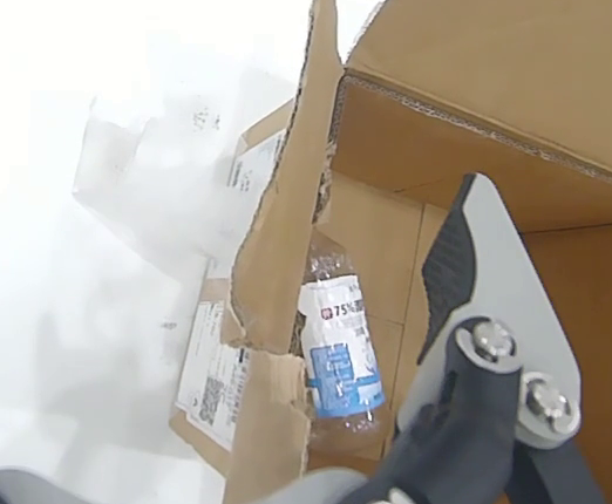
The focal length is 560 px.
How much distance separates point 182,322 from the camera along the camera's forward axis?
1.424ft

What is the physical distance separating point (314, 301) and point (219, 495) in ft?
0.54

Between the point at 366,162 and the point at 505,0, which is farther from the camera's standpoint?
the point at 366,162

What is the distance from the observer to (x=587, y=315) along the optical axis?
51.2 cm

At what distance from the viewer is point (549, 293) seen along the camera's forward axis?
0.55 metres

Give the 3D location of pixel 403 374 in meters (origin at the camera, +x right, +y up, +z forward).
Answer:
(0.078, -0.099, 0.514)

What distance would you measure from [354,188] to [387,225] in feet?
0.14

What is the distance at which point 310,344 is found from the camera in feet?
1.37

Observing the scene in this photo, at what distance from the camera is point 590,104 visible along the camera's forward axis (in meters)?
0.37

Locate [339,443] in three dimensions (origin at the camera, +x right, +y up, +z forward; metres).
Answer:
(0.023, -0.144, 0.468)

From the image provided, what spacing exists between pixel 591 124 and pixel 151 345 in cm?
32.9

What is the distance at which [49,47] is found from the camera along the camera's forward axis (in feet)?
1.27

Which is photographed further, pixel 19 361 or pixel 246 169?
pixel 246 169

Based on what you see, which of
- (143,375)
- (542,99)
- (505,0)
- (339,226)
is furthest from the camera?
(339,226)

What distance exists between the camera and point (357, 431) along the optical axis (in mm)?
470

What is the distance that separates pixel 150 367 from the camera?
0.42 meters

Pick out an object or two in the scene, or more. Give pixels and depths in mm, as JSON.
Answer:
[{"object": "bottle", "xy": [338, 349], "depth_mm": 418}]

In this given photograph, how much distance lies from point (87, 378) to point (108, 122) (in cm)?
19.1
